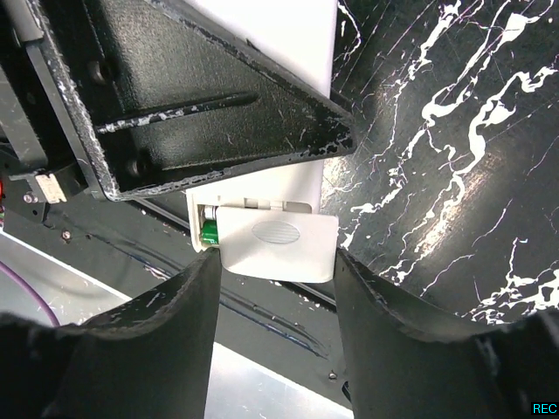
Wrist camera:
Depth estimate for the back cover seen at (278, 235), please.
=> Roughly 13.5 cm.
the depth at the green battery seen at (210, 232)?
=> Roughly 14.3 cm.
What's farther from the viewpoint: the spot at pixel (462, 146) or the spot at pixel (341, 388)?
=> The spot at pixel (341, 388).
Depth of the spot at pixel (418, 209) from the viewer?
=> Roughly 31.3 cm.
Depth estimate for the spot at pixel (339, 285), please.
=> Roughly 12.7 cm.
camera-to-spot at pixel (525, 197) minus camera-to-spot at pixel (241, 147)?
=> Roughly 17.9 cm.
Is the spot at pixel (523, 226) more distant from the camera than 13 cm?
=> Yes.
